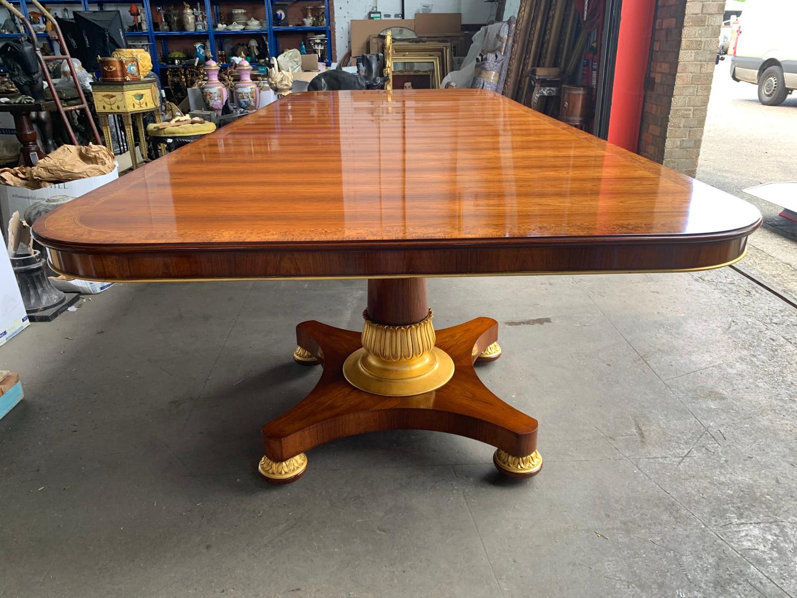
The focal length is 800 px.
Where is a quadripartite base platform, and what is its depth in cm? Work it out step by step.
Position in the image: (399, 410)
Edges: (263, 426), (531, 417)
Apparent size = sqrt((531 - 263)^2 + (426 - 417)^2) = 268 px
True size: about 69.8 cm
Distance from the camera = focal length * true size / apparent size = 800 * 69.8 / 268 = 208.4 cm
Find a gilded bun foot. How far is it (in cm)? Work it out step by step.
Position in the image: (517, 464)
Edges: (492, 462), (542, 466)
Apparent size = sqrt((542 - 492)^2 + (466 - 462)^2) = 50 px
True size: about 12.4 cm
Distance from the camera = focal length * true size / apparent size = 800 * 12.4 / 50 = 198.4 cm
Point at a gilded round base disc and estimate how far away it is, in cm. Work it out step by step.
Position in the image: (399, 383)
Edges: (346, 378), (453, 375)
Apparent size = sqrt((453 - 346)^2 + (378 - 375)^2) = 107 px
True size: about 29.0 cm
Distance from the camera = focal length * true size / apparent size = 800 * 29.0 / 107 = 216.8 cm
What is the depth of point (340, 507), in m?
1.94
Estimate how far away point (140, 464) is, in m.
2.08
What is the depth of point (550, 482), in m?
2.00
